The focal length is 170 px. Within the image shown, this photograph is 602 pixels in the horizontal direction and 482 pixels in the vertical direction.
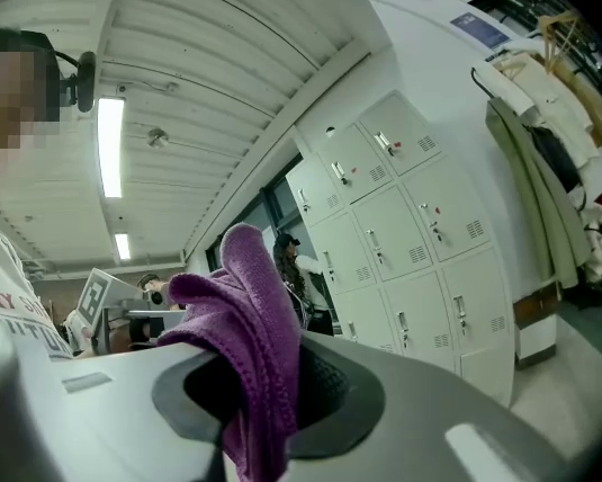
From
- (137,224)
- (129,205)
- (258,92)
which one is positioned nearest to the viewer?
(258,92)

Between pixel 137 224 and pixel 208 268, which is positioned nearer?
pixel 137 224

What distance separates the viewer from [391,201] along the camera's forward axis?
82.6 centimetres

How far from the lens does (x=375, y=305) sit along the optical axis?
882 millimetres

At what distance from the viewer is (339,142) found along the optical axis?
969 millimetres

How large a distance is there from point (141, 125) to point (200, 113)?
0.63m

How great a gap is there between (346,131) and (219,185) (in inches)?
88.42

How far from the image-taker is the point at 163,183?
1.88 m

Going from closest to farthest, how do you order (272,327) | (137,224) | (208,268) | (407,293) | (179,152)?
(272,327) → (407,293) → (179,152) → (137,224) → (208,268)

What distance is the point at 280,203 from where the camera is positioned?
249.9cm

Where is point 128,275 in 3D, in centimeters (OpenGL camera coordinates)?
(-447.9, -88.3, -308.2)

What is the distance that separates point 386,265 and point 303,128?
5.343 feet

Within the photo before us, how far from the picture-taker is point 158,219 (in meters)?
2.48

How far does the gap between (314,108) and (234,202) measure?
5.894ft

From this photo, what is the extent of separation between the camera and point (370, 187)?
88.4cm

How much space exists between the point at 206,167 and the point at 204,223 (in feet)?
4.93

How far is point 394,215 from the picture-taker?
820mm

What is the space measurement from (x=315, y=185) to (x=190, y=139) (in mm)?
1628

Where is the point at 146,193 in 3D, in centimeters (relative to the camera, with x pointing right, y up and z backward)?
(-221.7, 73.4, -184.6)

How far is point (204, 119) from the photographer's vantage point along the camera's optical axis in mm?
1419

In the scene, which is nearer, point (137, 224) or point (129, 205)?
point (129, 205)

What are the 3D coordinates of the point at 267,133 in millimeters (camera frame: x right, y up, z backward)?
(-388, 1346, -1897)
